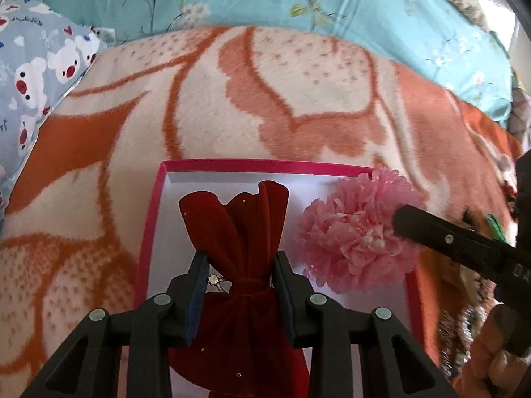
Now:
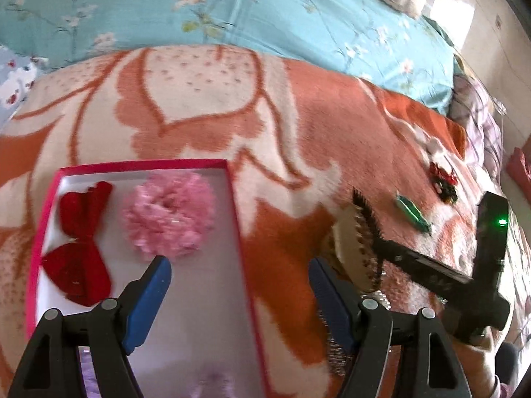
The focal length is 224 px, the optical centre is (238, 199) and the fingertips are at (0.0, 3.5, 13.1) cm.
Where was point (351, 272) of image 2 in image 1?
[469, 291]
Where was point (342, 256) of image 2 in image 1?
[464, 276]
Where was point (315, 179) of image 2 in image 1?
[432, 193]
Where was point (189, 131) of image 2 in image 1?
[322, 129]
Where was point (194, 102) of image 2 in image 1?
[317, 96]
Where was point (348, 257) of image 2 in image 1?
[466, 276]
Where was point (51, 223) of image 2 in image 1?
[157, 237]
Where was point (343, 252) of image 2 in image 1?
[464, 271]
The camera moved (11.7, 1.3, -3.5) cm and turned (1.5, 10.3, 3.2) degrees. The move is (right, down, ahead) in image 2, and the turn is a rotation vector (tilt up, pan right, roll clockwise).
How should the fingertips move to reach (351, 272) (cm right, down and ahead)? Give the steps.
In image 1: (469, 291)
Lens distortion: too large to triangulate
Depth by eye: about 20.8 cm
Right of the camera: about 12.0 cm
Down from the camera: about 7.8 cm
From the fingertips = (right, down, depth) - fingertips = (12.0, 7.8, 20.8) - (0.0, 3.5, 13.1) = (12.0, 4.3, 7.7) cm
Between the fingers? no
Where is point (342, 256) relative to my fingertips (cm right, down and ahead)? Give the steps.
In image 1: (464, 276)
Lens distortion: too large to triangulate
Depth by eye: about 21.8 cm
Right of the camera: about 11.2 cm
Down from the camera: about 6.2 cm
From the fingertips = (right, down, depth) - fingertips = (11.2, 6.2, 21.8) - (0.0, 3.5, 13.1) = (11.2, 2.7, 8.7) cm
Between the fingers? no
